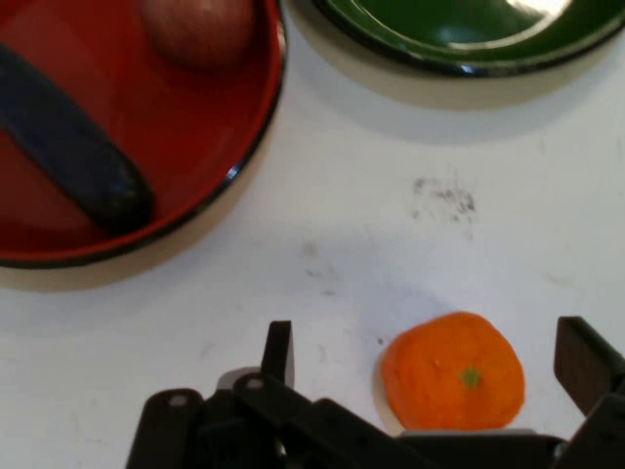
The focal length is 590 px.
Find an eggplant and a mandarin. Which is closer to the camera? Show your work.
Eggplant: pixel (73, 151), depth ≈ 28.9 cm
Mandarin: pixel (454, 373), depth ≈ 25.2 cm
Compare the depths: 25.2 < 28.9
Closer: mandarin
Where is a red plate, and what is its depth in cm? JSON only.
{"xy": [249, 155], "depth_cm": 29.5}
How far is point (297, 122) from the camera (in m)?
0.340
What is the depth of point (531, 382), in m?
0.294
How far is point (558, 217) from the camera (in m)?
0.317
